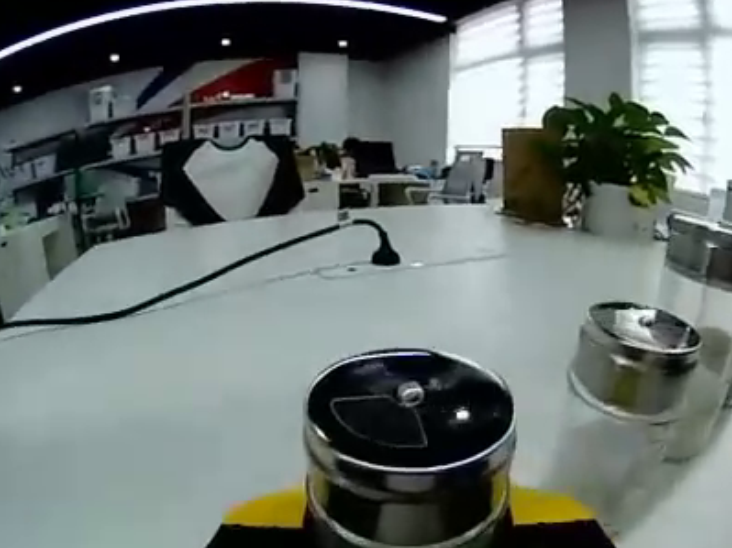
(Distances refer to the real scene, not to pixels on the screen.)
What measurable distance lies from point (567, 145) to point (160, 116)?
4860 millimetres

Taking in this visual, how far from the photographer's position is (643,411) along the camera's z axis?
0.280 feet

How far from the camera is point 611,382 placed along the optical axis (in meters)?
0.091

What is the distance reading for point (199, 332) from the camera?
0.309 meters

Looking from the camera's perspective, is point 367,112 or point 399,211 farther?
point 367,112

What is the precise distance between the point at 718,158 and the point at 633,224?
171.9 cm

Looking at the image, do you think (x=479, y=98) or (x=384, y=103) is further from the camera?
(x=384, y=103)

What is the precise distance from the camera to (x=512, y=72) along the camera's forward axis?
10.090ft

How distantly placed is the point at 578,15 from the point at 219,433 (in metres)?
3.353

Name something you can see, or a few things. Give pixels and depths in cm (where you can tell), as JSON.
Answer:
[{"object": "white table", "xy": [142, 435], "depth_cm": 17.8}, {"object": "glass seasoning bottle", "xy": [408, 490]}, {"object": "black cable", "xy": [215, 272]}]

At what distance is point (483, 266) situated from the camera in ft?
1.612

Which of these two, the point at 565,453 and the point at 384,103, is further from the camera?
the point at 384,103

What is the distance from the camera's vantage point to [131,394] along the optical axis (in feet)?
0.707

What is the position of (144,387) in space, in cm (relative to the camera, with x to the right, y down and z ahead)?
(-15.5, 7.2, 22.5)

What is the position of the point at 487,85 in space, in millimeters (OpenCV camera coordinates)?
(1148, -1939, 3422)

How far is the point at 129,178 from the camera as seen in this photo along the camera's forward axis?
409.1cm

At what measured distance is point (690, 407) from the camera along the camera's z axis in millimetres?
124

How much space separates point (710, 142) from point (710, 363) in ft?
8.152
